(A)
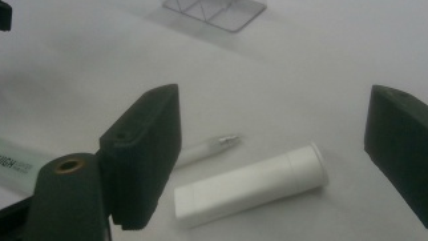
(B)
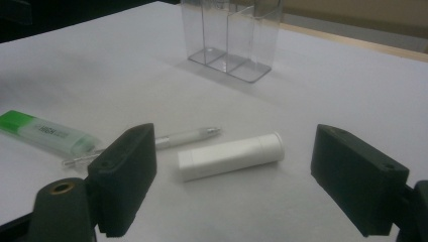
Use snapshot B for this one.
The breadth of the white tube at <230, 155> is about 2.4 centimetres.
